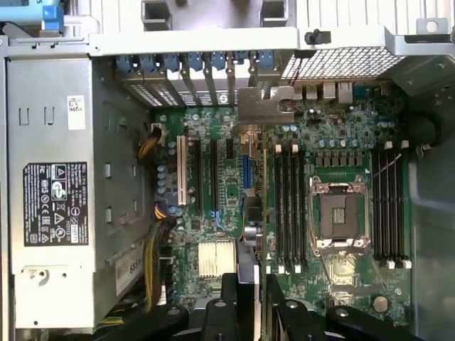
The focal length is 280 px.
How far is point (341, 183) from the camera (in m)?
0.350
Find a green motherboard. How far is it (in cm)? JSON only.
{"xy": [330, 145], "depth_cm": 34.9}
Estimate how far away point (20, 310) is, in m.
0.213
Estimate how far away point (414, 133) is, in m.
0.338
